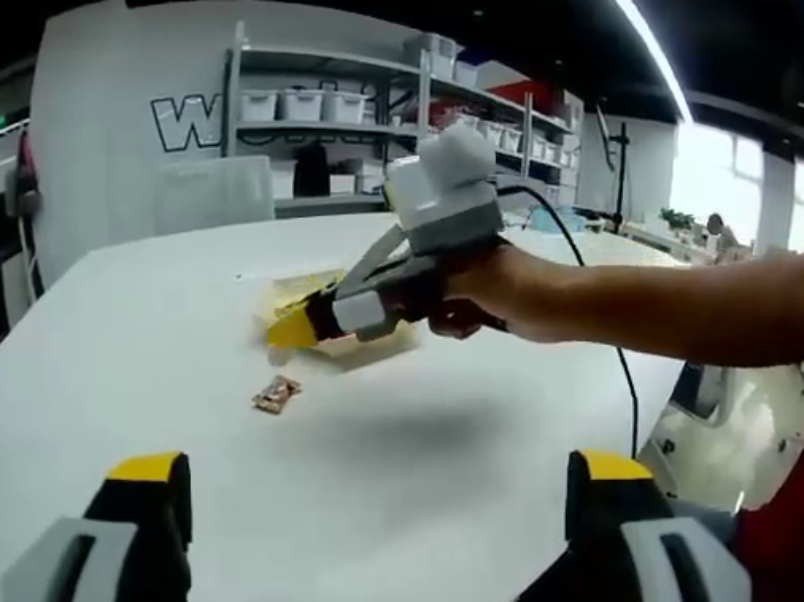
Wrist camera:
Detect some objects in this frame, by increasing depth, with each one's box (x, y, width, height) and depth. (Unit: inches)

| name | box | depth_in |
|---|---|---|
| white office chair | [154, 156, 121, 79] | 39.9 |
| light blue container | [529, 208, 56, 25] | 50.3 |
| white storage bin | [240, 89, 38, 33] | 71.7 |
| white storage bin | [281, 89, 43, 33] | 77.2 |
| white storage bin | [323, 92, 44, 32] | 82.0 |
| white storage bin | [404, 33, 54, 48] | 86.8 |
| white storage bin | [453, 60, 25, 27] | 96.4 |
| metal shelving unit | [222, 22, 350, 161] | 103.9 |
| white storage bin | [330, 175, 26, 20] | 106.6 |
| white storage bin | [478, 121, 26, 27] | 109.5 |
| white storage bin | [501, 127, 20, 25] | 117.2 |

